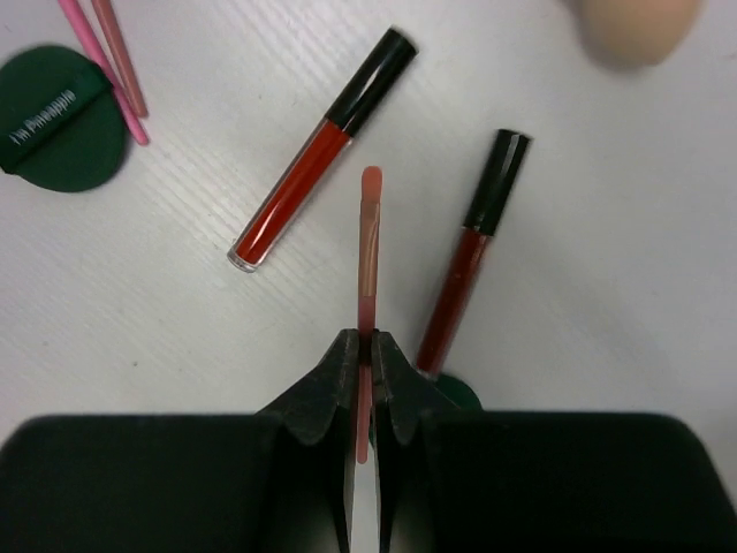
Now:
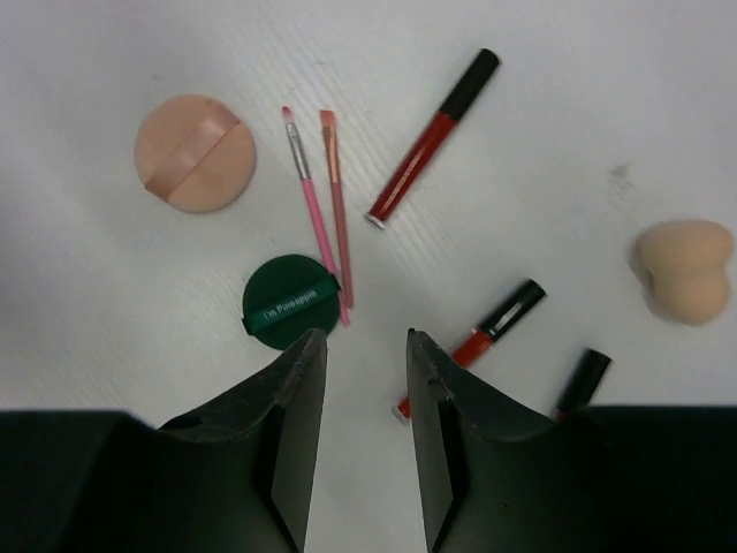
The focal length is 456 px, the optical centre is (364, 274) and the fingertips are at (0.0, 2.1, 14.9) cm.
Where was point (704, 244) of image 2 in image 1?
out of view
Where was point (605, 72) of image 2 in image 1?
out of view
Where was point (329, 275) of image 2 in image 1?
[92, 67]
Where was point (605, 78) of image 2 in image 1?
out of view
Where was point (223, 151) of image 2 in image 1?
out of view
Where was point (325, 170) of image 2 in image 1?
out of view
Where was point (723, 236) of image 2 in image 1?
out of view
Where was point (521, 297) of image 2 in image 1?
[380, 56]
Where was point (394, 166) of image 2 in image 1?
out of view
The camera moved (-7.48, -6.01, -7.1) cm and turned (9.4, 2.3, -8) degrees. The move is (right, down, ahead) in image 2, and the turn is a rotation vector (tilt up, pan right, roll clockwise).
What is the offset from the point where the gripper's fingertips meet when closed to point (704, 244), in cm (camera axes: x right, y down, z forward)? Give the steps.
Match in image 1: out of view, so can't triangulate
Depth ≈ 21.2 cm
Right of the camera ≈ 16.1 cm
Down from the camera ≈ -1.4 cm
Offset = (right, down, depth) - fingertips = (16.1, -1.4, 21.2) - (0.0, 2.1, 14.9) = (16.1, -3.5, 6.3) cm
Would the fingertips close on that exact spot? no
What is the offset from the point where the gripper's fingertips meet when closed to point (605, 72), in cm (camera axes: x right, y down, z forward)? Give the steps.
Match in image 1: out of view, so can't triangulate
Depth ≈ 23.4 cm
Right of the camera ≈ 12.6 cm
Down from the camera ≈ -10.6 cm
Offset = (right, down, depth) - fingertips = (12.6, -10.6, 23.4) - (0.0, 2.1, 14.9) = (12.6, -12.7, 8.5) cm
Would the fingertips close on that exact spot? no
